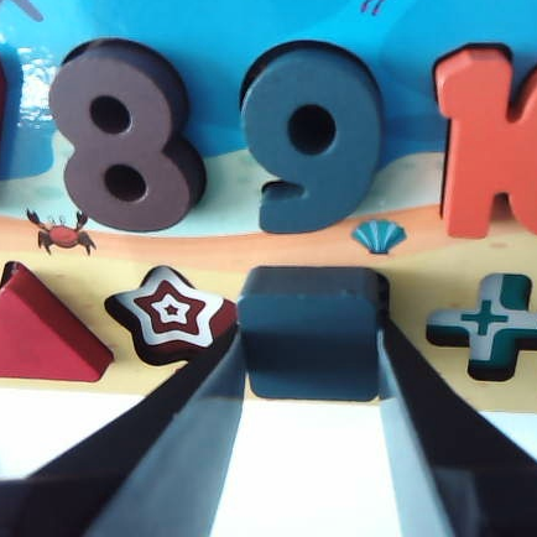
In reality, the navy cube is 3.0 cm wide.
